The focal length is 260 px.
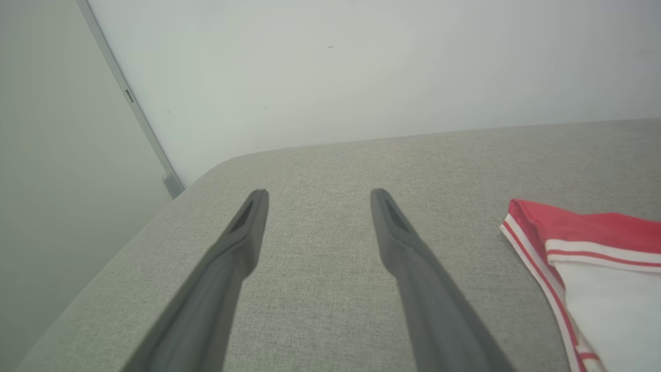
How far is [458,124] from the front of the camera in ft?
2.052

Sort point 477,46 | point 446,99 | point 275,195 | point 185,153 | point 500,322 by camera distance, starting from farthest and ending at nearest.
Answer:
point 185,153, point 446,99, point 477,46, point 275,195, point 500,322

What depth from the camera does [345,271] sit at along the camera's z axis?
24.2 centimetres

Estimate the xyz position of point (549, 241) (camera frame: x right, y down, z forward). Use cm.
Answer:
(16.3, 4.2, 18.7)

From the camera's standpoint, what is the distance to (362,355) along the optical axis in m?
0.186

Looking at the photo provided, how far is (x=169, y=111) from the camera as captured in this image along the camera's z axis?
0.764 m

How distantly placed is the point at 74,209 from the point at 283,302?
2.254ft

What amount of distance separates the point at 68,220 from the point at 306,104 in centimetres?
63.6

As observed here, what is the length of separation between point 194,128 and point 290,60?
382 millimetres

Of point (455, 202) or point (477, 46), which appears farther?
point (477, 46)

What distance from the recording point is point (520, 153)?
0.341 metres

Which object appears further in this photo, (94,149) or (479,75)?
(94,149)

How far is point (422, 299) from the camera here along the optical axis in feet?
0.210

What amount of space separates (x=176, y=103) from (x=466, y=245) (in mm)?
819

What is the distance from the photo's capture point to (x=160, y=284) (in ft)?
0.914

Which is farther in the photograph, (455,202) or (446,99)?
(446,99)

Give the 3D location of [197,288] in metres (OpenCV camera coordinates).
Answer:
(-0.034, 0.027, 0.067)

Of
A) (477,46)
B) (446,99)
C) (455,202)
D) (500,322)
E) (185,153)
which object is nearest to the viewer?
(500,322)

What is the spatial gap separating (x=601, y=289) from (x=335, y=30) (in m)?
0.603

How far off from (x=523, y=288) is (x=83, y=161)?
88.6cm

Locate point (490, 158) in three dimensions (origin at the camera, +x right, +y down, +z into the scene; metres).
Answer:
(0.217, -0.038, 0.346)

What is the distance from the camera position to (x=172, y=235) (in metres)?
0.351

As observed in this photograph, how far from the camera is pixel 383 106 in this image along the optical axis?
25.07 inches
